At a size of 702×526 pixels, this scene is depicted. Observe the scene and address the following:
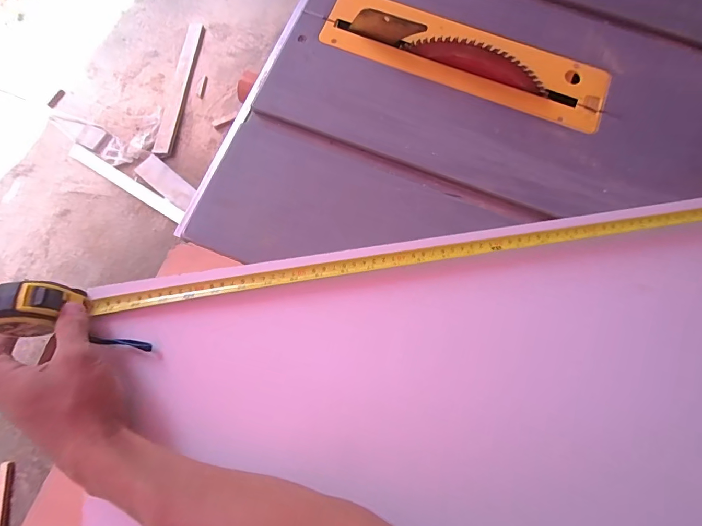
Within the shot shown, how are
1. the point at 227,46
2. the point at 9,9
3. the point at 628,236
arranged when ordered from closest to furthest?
the point at 628,236, the point at 227,46, the point at 9,9

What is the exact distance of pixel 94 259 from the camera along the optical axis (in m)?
1.371

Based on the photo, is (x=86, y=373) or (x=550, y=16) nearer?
(x=86, y=373)

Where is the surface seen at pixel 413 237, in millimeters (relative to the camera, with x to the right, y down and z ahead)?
(70, -29, 407)

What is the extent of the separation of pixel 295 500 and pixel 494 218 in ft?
1.061

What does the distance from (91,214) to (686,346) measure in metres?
1.650

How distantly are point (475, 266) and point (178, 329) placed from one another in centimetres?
29.5

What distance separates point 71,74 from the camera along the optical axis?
1593 millimetres

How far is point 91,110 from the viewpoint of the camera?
150.8 cm

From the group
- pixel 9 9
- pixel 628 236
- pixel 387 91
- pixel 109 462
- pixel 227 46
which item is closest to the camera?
pixel 109 462

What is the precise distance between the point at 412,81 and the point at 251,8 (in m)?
1.552

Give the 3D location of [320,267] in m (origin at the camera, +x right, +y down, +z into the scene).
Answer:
(-0.028, 0.004, 0.370)

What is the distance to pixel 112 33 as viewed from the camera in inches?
65.19

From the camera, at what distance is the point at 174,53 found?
63.11 inches

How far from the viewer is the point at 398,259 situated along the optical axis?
368 mm

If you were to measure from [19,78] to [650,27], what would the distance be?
2.268m

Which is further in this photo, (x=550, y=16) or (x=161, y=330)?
(x=550, y=16)

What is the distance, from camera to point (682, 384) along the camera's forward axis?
0.353 meters

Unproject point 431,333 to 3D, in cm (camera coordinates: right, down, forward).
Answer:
(8.2, 7.1, 37.5)

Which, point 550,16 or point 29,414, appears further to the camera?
point 550,16

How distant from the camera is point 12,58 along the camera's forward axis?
1785 mm

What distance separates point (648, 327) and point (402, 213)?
277mm

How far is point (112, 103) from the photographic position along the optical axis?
1515mm
